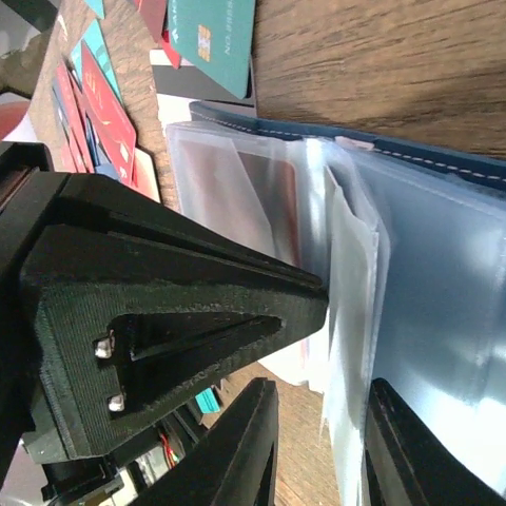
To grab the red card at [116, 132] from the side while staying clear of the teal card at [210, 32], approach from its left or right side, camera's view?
Left
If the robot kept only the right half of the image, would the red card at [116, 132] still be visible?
No
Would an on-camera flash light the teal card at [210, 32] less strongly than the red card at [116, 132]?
No
